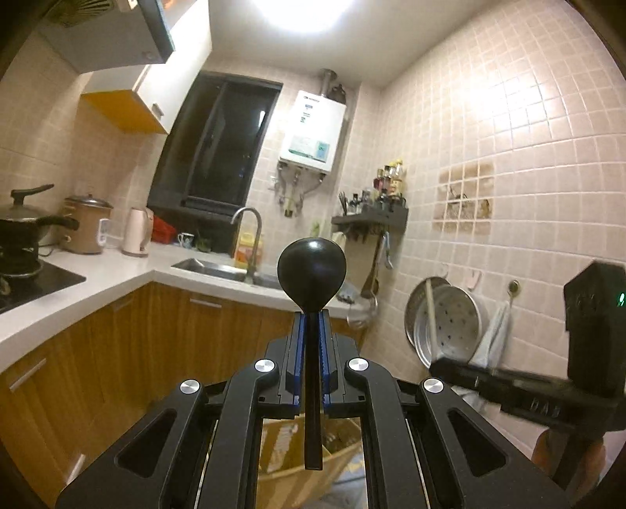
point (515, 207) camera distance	19 inches
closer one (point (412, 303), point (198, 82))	Point (412, 303)
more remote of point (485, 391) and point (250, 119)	Point (250, 119)
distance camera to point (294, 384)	3 inches
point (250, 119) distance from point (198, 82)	23 inches
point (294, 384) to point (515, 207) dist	28 inches
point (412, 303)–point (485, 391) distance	31 inches
